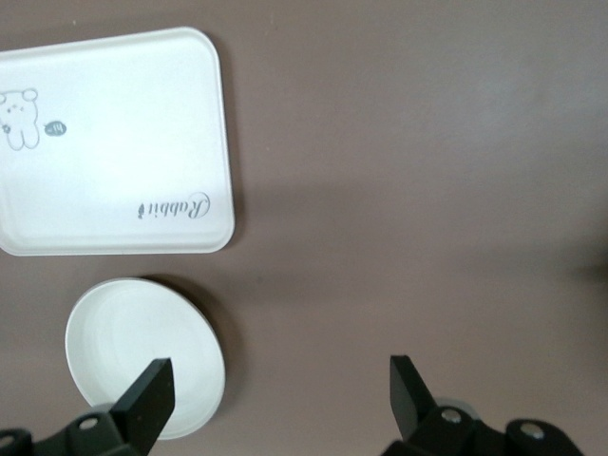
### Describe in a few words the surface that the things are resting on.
A plain, smooth brownish-grey surface

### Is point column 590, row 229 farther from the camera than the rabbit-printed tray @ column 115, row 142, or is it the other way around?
The rabbit-printed tray @ column 115, row 142.

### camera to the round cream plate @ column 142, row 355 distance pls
43.6 cm.

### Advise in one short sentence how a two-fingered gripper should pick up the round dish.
Pinch it gently by its rim and keep it level as you lift.

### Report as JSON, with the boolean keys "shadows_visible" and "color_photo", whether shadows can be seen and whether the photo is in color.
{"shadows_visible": true, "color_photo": true}

